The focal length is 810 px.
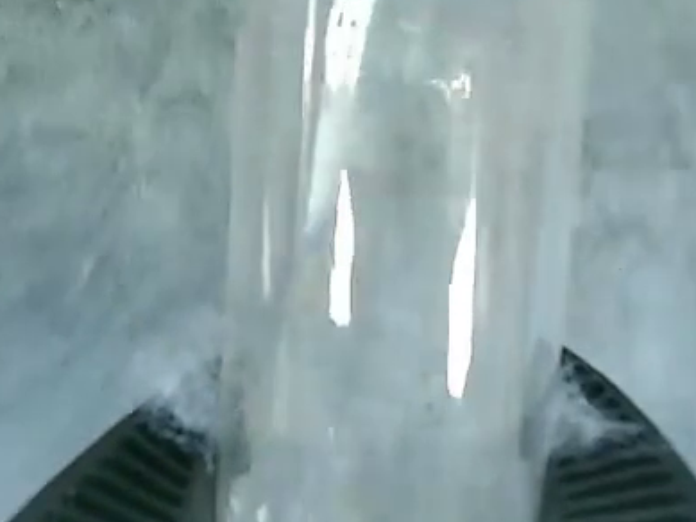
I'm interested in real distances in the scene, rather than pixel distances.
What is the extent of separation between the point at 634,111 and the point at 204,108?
0.076 m

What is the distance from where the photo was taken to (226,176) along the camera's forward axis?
0.477ft

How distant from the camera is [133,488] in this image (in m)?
0.099

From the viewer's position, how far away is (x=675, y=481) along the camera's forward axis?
9.2 centimetres

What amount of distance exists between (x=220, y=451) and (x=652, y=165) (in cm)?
9.0

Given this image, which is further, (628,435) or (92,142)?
(92,142)

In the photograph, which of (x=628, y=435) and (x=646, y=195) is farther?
(x=646, y=195)

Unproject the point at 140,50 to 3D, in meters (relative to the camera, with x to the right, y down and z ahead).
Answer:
(-0.037, -0.038, 0.143)

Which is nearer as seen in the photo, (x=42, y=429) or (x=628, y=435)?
(x=628, y=435)

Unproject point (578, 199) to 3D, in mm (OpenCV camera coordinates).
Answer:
(41, -11, 146)

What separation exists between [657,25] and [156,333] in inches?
4.11

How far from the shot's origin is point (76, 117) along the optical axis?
0.144 m

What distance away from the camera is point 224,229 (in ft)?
0.482

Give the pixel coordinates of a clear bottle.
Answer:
[398, 292]

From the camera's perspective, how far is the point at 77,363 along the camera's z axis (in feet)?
0.494

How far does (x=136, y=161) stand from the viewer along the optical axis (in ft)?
0.477

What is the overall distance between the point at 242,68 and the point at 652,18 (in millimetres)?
71

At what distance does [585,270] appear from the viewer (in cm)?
14.8
